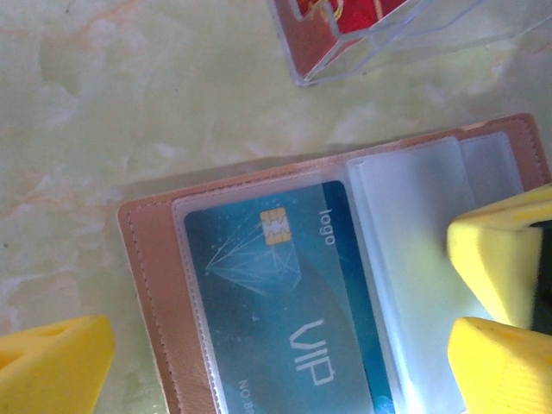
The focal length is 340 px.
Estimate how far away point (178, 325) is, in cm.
10.8
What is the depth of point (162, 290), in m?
0.108
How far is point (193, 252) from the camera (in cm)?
10.8
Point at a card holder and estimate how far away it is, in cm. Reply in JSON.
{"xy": [150, 220], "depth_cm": 11.0}
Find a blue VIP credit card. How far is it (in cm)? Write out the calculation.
Position in the image: (282, 291)
Opposite edges: (208, 330), (367, 295)
Apparent span = sqrt((367 - 208)^2 + (330 - 295)^2) = 163 px
Real span ≈ 5.4 cm
Depth = focal length * real span / apparent span = 340 * 5.4 / 163 = 11.3 cm
